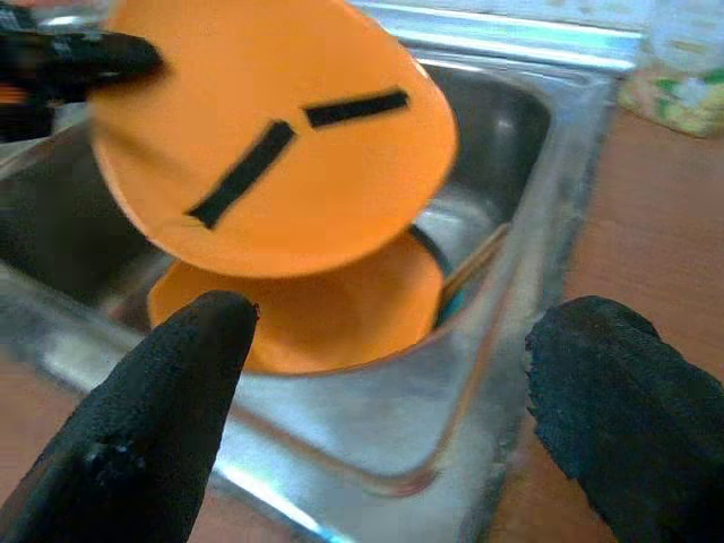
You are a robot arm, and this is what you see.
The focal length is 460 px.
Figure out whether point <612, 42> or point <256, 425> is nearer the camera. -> Point <256, 425>
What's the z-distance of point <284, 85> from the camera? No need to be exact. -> 0.30 metres
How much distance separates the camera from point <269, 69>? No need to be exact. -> 0.31 metres
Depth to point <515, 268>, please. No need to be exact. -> 0.22 metres
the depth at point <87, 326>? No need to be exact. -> 0.21 metres
